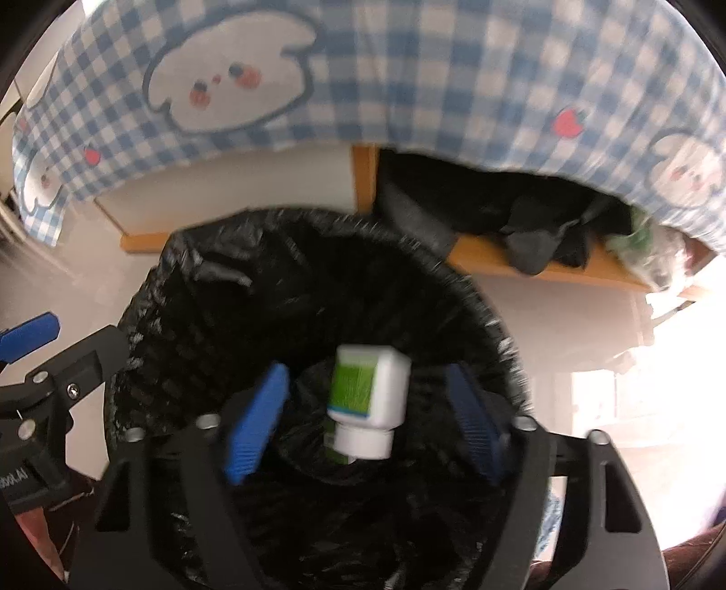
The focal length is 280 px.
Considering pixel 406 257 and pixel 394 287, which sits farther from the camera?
pixel 394 287

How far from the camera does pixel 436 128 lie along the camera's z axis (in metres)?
0.136

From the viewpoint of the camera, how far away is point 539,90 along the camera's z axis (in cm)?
9.7

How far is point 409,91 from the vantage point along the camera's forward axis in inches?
4.58

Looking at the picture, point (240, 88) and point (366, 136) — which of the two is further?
point (366, 136)

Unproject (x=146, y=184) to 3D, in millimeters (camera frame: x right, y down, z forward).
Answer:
(-247, -122, 217)

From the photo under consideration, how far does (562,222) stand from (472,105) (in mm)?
201

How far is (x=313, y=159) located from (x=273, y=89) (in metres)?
0.087

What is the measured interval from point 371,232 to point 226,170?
0.512 ft

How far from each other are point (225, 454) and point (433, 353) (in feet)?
0.569

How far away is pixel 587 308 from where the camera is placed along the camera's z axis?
1.375ft

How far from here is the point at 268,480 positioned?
0.846 feet

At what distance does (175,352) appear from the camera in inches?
7.41

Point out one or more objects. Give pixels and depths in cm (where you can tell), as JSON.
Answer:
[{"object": "lined bin", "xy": [150, 291], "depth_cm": 15.9}, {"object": "white-and-green bottle", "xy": [368, 400]}]

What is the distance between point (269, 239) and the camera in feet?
0.593

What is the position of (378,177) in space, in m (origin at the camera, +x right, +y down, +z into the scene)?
(0.007, -0.106, 0.235)

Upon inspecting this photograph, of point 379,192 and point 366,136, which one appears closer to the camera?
point 366,136

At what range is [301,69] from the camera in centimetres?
10.7
